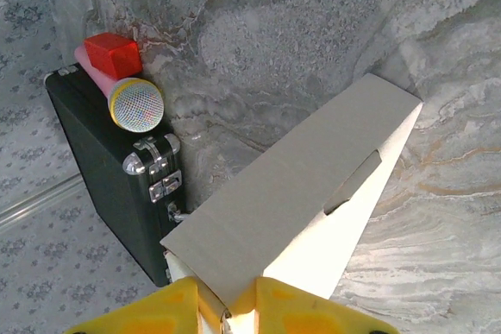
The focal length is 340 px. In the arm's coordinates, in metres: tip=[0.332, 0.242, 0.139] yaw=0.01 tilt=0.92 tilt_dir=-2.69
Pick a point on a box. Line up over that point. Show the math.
Box: at (295, 194)
Going straight down, the gripper lands at: (310, 228)
Gap right in the picture ≈ -0.009 m
Gap up in the picture ≈ 0.008 m
Picture right, in the arm's axes = (cos(yaw), sin(yaw)) = (cos(0.01), sin(0.01)) = (1.000, 0.010)
Picture up, in the arm's axes = (-sin(yaw), cos(yaw)) = (-0.010, 1.000)
Move = gap right × picture right + gap up × picture up = -0.009 × (1.000, 0.010) + 0.008 × (-0.010, 1.000) = (-0.009, 0.008) m
Target = tip + move = (0.332, 0.242) + (-0.009, 0.008) = (0.323, 0.250) m
Distance to move = √((-0.009)² + 0.008²) = 0.012 m
Lined up already (within 0.02 m)? 0.012 < 0.02, so yes
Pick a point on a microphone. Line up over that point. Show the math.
Microphone: at (126, 95)
Going straight down, the gripper lands at: (310, 228)
Gap right in the picture ≈ -0.234 m
Gap up in the picture ≈ -0.080 m (as if seen from straight overhead; perspective puts the point's pixel above the landing spot)
Picture right, in the arm's axes = (cos(yaw), sin(yaw)) = (cos(0.01), sin(0.01)) = (1.000, 0.010)
Picture up, in the arm's axes = (-sin(yaw), cos(yaw)) = (-0.010, 1.000)
Move = gap right × picture right + gap up × picture up = -0.234 × (1.000, 0.010) + (-0.080) × (-0.010, 1.000) = (-0.233, -0.082) m
Target = tip + move = (0.332, 0.242) + (-0.233, -0.082) = (0.099, 0.160) m
Distance to move = √((-0.233)² + (-0.082)²) = 0.247 m
Lined up already (within 0.02 m)? 0.247 ≥ 0.02, so no
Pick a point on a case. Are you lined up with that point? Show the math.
Case: at (114, 185)
Going straight down, the gripper lands at: (310, 228)
Gap right in the picture ≈ -0.259 m
Gap up in the picture ≈ -0.202 m (as if seen from straight overhead; perspective puts the point's pixel above the landing spot)
Picture right, in the arm's axes = (cos(yaw), sin(yaw)) = (cos(0.01), sin(0.01)) = (1.000, 0.010)
Picture up, in the arm's axes = (-sin(yaw), cos(yaw)) = (-0.010, 1.000)
Move = gap right × picture right + gap up × picture up = -0.259 × (1.000, 0.010) + (-0.202) × (-0.010, 1.000) = (-0.257, -0.205) m
Target = tip + move = (0.332, 0.242) + (-0.257, -0.205) = (0.075, 0.037) m
Distance to move = √((-0.257)² + (-0.205)²) = 0.329 m
Lined up (within 0.02 m)? 0.329 ≥ 0.02, so no
